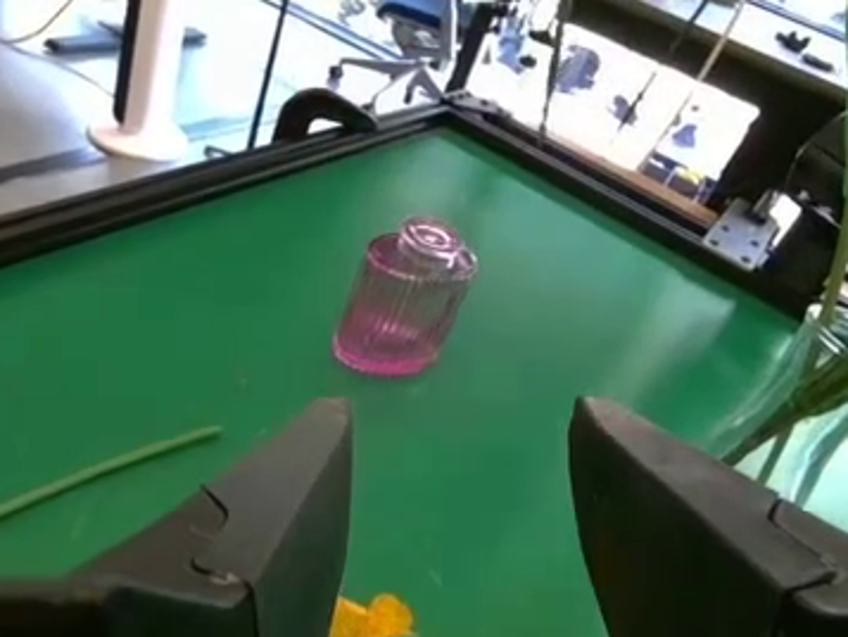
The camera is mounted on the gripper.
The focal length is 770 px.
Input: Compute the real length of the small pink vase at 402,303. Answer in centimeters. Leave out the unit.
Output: 9.0
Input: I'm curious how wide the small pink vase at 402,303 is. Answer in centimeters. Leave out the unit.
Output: 5.7
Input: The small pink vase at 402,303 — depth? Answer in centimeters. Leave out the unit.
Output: 39.9
